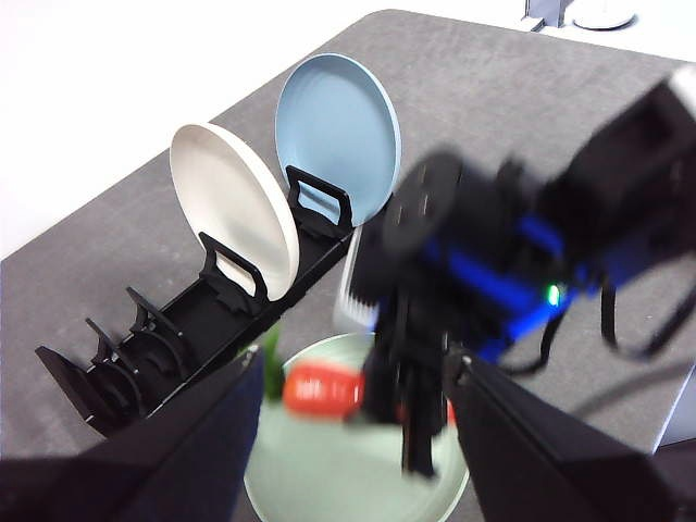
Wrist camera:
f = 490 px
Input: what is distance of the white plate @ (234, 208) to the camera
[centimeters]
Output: 55.3
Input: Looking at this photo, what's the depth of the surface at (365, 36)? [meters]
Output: 1.012
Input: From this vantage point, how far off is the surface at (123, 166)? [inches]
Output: 32.3
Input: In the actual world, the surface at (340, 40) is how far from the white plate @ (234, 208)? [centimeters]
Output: 62.1
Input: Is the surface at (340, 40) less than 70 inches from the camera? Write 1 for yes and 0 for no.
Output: 1
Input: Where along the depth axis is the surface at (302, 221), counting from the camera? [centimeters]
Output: 64.4
